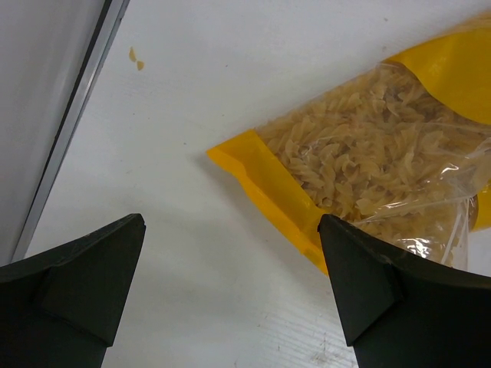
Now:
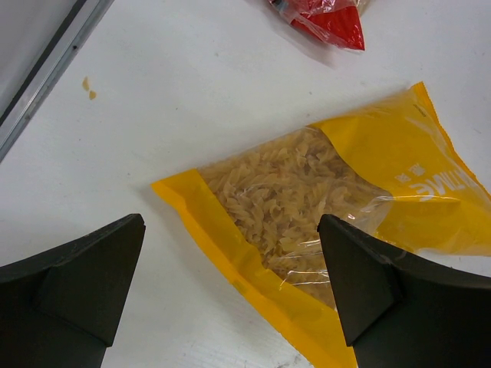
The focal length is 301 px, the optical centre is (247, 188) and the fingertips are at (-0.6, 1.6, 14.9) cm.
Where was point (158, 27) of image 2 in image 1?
out of view
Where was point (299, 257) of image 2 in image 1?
[382, 221]
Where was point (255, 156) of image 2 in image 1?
[320, 106]
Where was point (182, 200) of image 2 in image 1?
[241, 165]
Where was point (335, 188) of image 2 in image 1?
[426, 133]
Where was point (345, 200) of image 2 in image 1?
[441, 147]
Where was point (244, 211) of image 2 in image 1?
[311, 171]
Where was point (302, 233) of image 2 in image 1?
[386, 192]
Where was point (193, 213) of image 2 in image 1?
[254, 179]
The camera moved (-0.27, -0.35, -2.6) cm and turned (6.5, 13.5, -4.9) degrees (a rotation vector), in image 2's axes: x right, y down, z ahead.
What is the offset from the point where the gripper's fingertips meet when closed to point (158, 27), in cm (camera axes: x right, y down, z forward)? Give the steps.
Match in image 1: out of view, so can't triangulate
Estimated depth ≈ 26.9 cm
Right of the camera ≈ -8.1 cm
Down from the camera ≈ -14.6 cm
From the fingertips = (right, down, depth) - fingertips = (-8.1, -14.6, 26.9) - (-0.6, 1.6, 14.9) = (-7.5, -16.2, 12.0) cm
Between the fingers? no
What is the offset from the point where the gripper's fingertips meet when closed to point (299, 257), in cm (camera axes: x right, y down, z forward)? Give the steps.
Match in image 1: (382, 221)
Lens distortion: small
Without the rotation = (382, 221) rotated by (-6.5, -13.5, 4.9) degrees = (301, 261)
Shift in y = 261 - 257 = 4 px, too small to triangulate
Estimated depth ≈ 20.4 cm
Right of the camera = (x - centre x) * depth / focal length = (299 - 247) * 20.4 / 301 = 3.5 cm
Down from the camera = (y - centre y) * depth / focal length = (257 - 188) * 20.4 / 301 = 4.7 cm
From the fingertips = (right, down, depth) - fingertips = (3.5, 4.7, 20.4) - (-0.6, 1.6, 14.9) = (4.1, 3.1, 5.5) cm
Between the fingers? no
